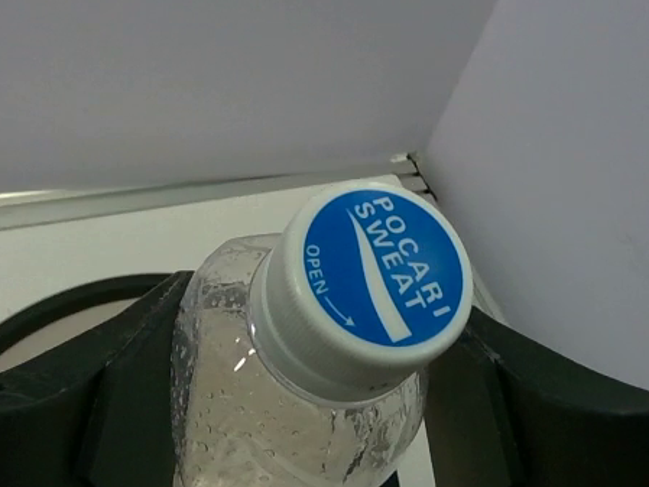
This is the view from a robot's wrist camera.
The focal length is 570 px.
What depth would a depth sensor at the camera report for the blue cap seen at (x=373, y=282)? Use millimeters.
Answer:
About 86 mm.
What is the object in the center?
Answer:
A clear plastic bottle
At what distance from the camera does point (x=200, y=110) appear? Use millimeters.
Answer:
Somewhere near 561 mm.
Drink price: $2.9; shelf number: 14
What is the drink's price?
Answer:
$2.9
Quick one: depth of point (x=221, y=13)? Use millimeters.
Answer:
Somewhere near 480 mm.
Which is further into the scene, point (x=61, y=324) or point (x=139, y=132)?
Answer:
Point (x=139, y=132).
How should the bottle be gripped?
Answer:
Hold it gently around its body so the soft plastic isn't crushed.
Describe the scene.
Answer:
A clear plastic bottle with a white and blue Pocari Sweat cap is held between dark gripper fingers. Droplets cling to the bottle's plastic. Behind it are a white surface, part of a dark curved ring and plain pale walls.
